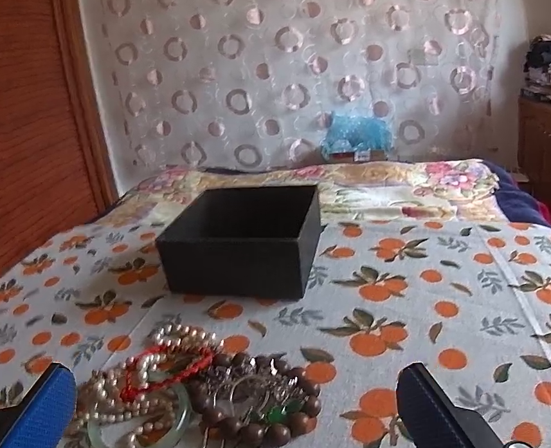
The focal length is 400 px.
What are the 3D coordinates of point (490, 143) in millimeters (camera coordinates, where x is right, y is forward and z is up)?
(1240, 2013, 481)

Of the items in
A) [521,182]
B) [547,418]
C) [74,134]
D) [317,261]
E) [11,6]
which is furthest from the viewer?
[521,182]

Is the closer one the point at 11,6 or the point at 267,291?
the point at 267,291

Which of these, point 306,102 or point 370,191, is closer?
point 370,191

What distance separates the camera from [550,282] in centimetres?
30.2

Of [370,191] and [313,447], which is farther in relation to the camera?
[370,191]

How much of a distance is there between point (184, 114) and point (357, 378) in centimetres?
222.0

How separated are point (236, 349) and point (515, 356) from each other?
0.684 feet

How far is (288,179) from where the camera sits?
4.910 feet

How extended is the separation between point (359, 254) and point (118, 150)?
232.3 cm

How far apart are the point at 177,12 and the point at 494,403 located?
2.33 meters

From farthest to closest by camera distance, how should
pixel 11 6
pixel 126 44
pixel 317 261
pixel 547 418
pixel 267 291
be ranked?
1. pixel 126 44
2. pixel 11 6
3. pixel 317 261
4. pixel 267 291
5. pixel 547 418

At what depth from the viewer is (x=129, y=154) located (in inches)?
93.89

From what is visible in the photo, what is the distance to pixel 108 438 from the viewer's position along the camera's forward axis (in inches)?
8.24

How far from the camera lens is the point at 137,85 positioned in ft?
7.22

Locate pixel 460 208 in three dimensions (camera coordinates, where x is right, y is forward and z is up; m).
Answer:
(0.579, 1.148, 0.058)

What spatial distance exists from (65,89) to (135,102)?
40.97 inches

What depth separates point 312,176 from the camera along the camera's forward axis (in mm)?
1482

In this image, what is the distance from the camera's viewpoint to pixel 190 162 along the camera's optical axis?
92.93 inches

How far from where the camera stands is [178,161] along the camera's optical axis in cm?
237.2

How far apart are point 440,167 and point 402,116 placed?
2.450ft

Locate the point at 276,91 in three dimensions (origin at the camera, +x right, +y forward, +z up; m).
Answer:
(0.014, 2.133, 0.742)

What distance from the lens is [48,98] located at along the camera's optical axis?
1.15 m
